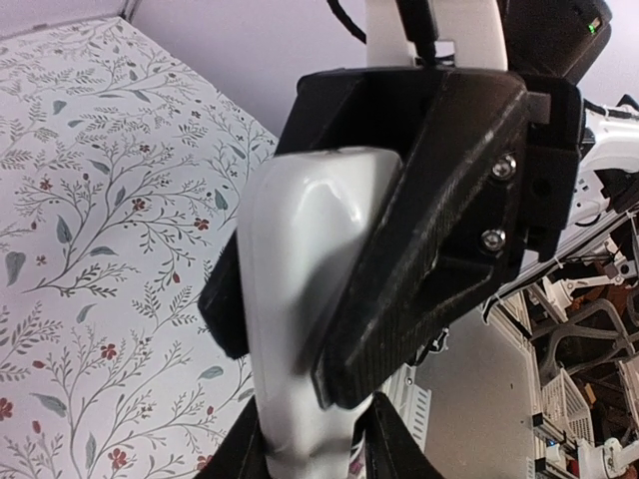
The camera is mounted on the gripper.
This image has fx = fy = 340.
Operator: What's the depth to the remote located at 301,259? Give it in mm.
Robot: 51 mm
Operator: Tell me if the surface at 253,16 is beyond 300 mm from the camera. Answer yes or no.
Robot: Yes
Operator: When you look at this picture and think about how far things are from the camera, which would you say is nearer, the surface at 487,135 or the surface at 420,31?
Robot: The surface at 487,135
